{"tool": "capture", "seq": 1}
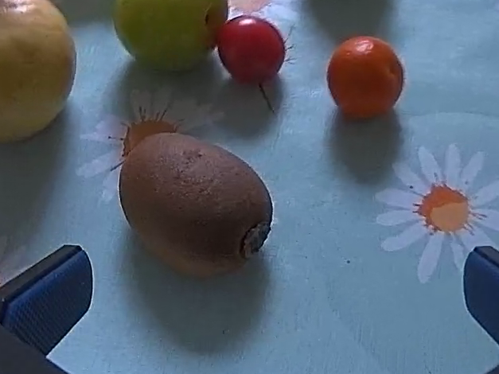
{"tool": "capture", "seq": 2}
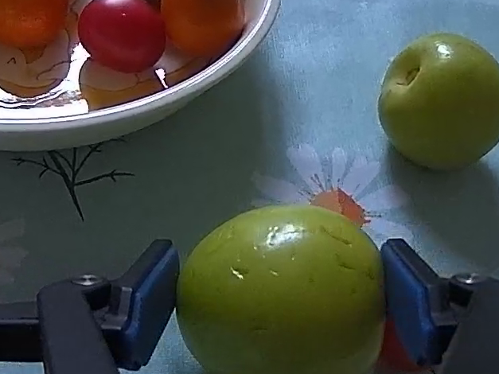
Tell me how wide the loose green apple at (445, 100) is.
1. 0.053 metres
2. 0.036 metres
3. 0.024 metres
1.

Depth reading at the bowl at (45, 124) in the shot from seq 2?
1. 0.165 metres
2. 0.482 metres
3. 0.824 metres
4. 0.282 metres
1.

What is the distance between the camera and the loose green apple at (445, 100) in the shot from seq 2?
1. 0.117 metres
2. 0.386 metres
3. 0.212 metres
3.

